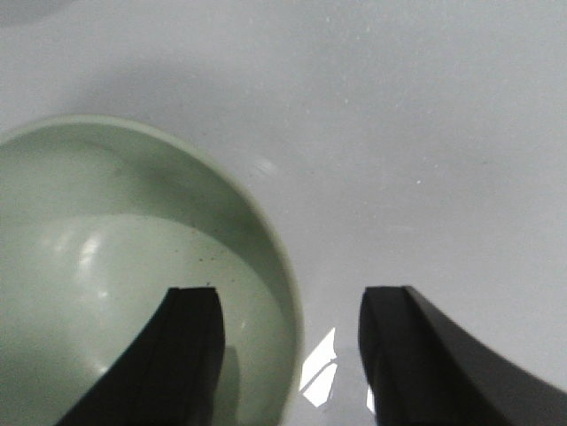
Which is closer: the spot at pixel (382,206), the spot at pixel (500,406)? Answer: The spot at pixel (500,406) is closer to the camera.
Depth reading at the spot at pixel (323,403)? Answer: Maybe 7.8 in.
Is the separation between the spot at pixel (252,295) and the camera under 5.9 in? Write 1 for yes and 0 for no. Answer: 0
